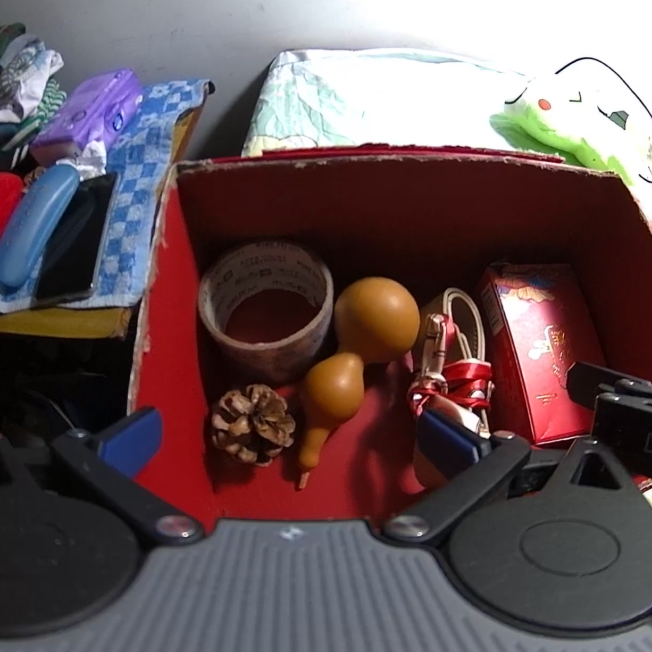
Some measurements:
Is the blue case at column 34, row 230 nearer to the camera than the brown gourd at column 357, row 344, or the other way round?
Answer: Going with the brown gourd.
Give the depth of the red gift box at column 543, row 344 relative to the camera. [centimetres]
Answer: About 22.5 centimetres.
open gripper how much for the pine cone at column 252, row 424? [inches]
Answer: Probably around 1.9 inches.
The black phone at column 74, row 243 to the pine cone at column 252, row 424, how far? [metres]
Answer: The distance is about 0.288 metres.
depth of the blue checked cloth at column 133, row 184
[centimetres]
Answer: It's 40.4 centimetres away.
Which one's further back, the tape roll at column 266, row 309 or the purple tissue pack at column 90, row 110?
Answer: The purple tissue pack is the farther one.
